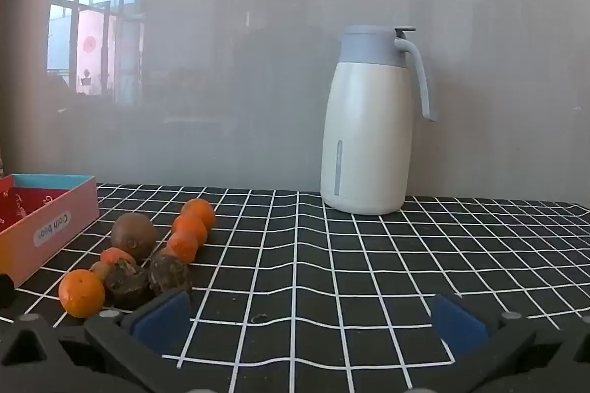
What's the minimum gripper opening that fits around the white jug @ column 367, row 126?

126 millimeters.

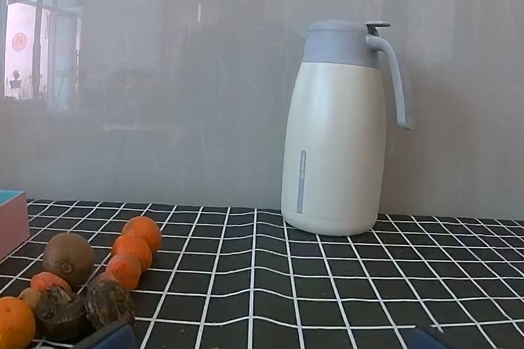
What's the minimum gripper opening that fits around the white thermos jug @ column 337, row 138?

125 millimeters.

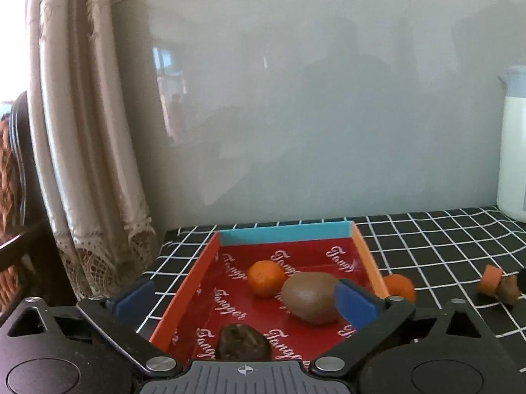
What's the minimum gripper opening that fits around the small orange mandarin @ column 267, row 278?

40 millimeters.

